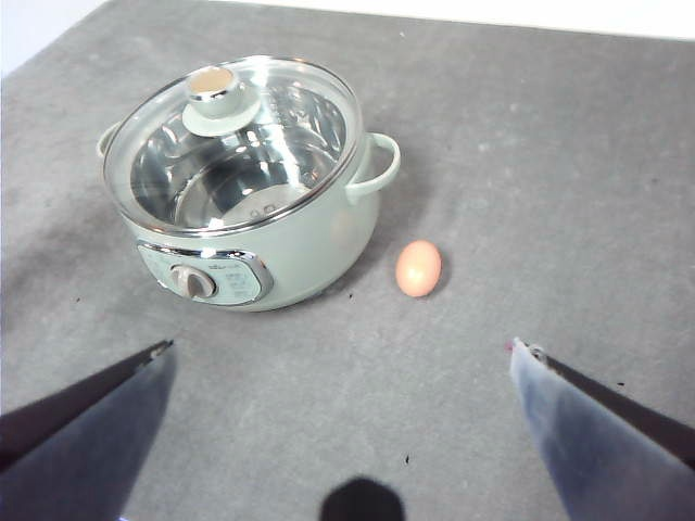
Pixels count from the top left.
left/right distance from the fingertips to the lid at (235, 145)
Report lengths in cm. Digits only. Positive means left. 12.5
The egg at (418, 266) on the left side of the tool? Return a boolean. False
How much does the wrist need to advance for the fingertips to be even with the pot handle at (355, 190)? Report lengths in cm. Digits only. 28.9
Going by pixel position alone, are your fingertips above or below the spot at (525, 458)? Above
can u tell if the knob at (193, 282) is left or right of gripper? left
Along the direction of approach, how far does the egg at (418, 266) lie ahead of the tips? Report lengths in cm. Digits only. 30.8
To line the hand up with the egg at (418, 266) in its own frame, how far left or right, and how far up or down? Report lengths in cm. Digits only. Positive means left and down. (-5.9, 9.9)
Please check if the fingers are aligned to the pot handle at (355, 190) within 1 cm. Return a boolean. False
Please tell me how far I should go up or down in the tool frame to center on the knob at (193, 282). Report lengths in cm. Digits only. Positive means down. 9.5
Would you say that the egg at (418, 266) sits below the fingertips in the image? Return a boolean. False
